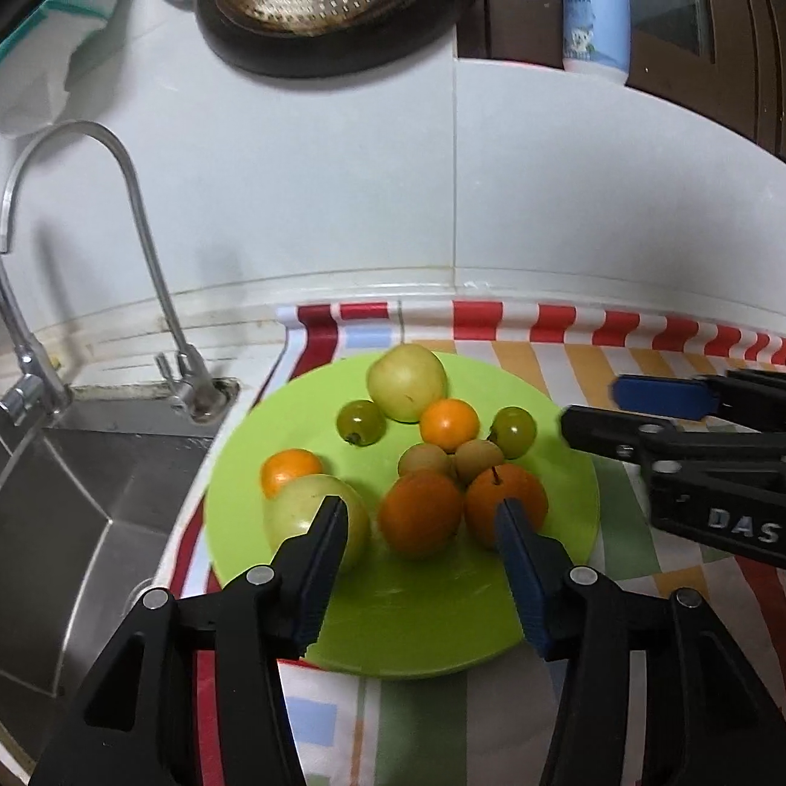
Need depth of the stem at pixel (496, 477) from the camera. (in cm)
16.6

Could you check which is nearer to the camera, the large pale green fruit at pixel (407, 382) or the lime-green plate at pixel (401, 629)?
lime-green plate

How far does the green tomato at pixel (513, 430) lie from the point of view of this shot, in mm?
196

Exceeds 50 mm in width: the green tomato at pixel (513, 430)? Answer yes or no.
No

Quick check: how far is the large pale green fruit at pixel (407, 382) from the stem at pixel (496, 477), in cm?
8.4

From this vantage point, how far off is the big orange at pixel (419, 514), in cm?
15.2

